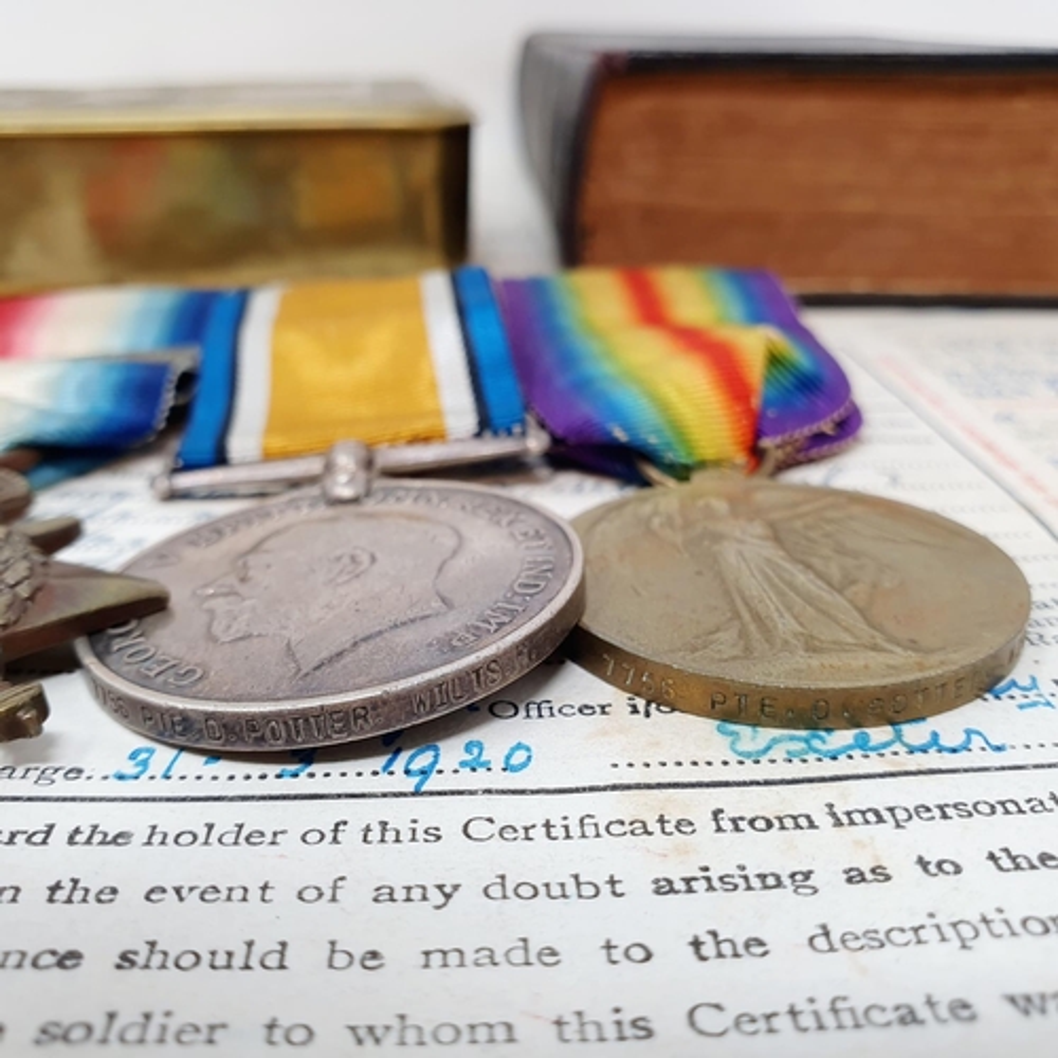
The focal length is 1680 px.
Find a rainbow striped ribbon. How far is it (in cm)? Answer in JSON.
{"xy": [676, 365], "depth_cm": 14.3}
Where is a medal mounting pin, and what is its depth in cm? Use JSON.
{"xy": [348, 466], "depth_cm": 13.2}
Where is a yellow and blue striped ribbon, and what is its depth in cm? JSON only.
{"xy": [352, 367], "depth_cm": 14.9}
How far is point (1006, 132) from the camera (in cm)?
17.5
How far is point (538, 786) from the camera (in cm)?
10.4
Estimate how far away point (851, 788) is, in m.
0.10
